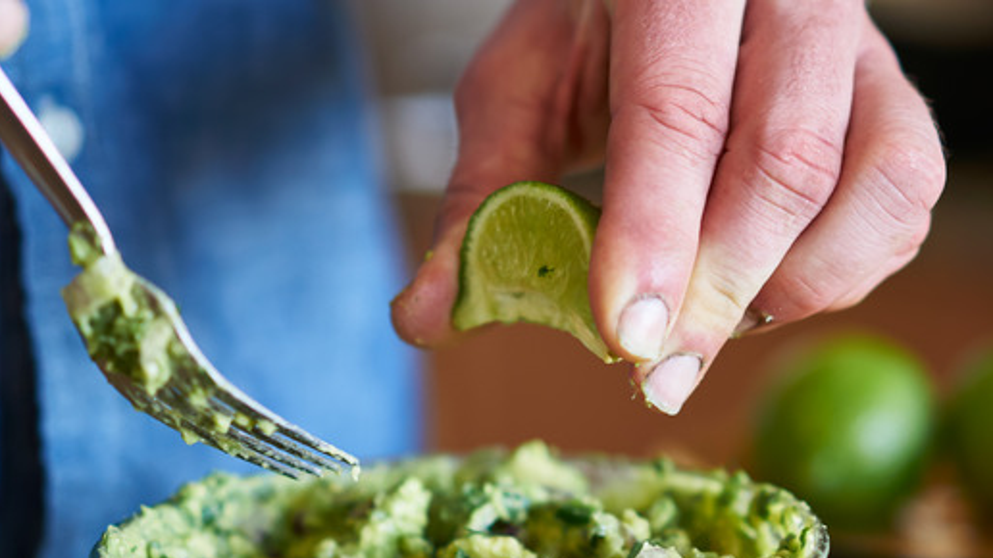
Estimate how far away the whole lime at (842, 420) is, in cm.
55.5
